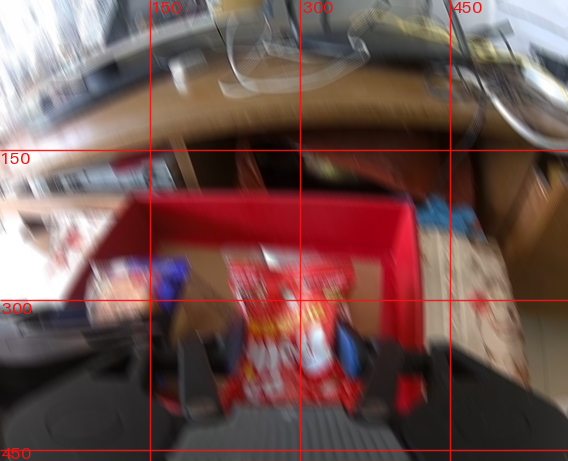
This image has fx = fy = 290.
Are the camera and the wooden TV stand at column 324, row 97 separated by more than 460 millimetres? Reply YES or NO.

NO

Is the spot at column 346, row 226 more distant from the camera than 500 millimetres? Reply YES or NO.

NO

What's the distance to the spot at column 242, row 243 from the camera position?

289 millimetres

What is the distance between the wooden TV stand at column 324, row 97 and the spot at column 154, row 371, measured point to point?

241 millimetres

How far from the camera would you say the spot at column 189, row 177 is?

334 millimetres

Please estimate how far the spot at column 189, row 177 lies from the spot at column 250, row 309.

244 millimetres

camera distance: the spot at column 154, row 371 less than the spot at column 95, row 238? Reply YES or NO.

YES

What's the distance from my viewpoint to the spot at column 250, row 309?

135 millimetres

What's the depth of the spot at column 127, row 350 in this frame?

74 millimetres

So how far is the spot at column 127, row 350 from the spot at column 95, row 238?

356 millimetres

